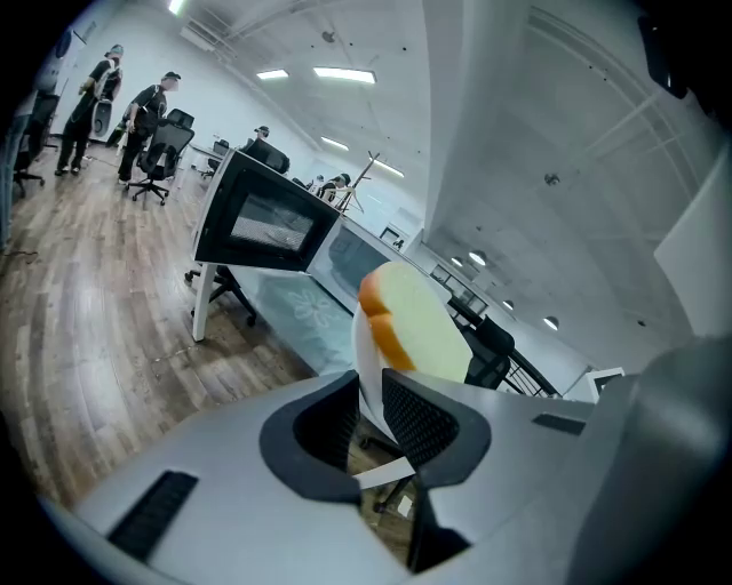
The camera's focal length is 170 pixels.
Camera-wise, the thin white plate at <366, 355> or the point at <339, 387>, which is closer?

the point at <339, 387>

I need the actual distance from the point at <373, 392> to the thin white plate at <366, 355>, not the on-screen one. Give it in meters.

0.026 m

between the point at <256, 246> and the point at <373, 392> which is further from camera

the point at <256, 246>

